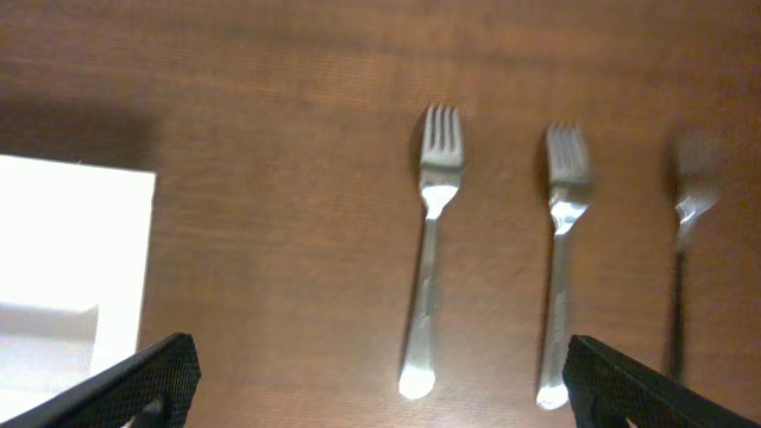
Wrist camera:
> Compute the displacement from the fingertips to the fork at <442, 156> in the end-effector frame. Tell me briefly.
Looks like 41 millimetres right, 1 millimetre up and 171 millimetres forward.
